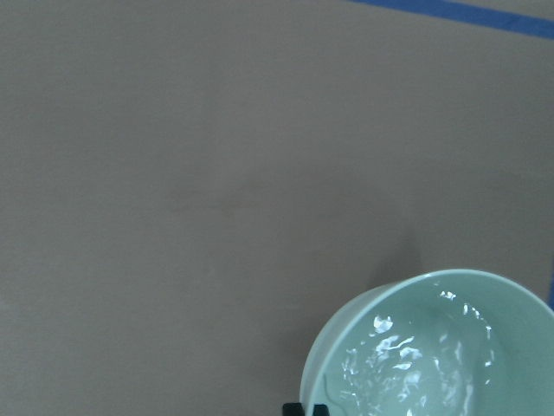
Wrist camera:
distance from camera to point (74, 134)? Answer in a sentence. The camera is separated from point (74, 134) by 212 millimeters.
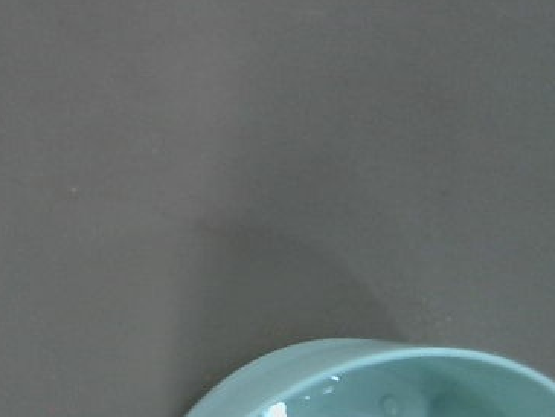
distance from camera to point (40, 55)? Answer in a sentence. The camera is separated from point (40, 55) by 160 millimeters.
